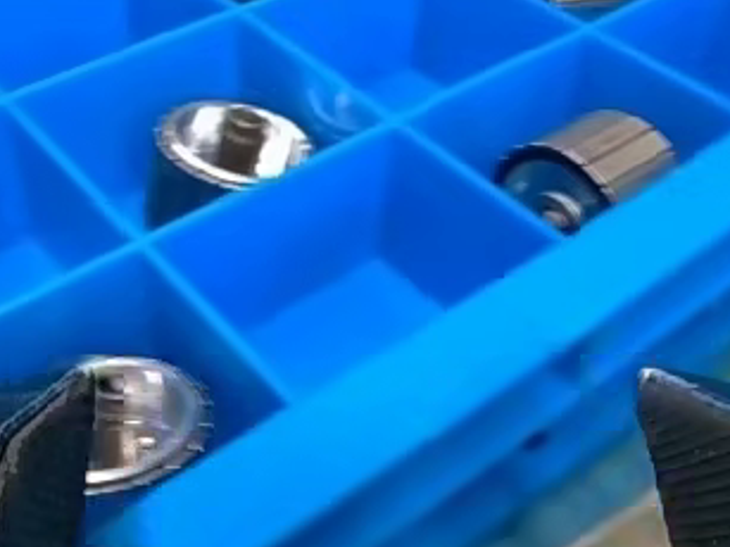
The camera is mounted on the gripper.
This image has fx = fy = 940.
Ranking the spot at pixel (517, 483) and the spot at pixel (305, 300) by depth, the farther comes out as the spot at pixel (305, 300).
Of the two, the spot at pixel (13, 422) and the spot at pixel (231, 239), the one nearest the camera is the spot at pixel (13, 422).
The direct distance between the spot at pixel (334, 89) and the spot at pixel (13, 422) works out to 0.12 m.
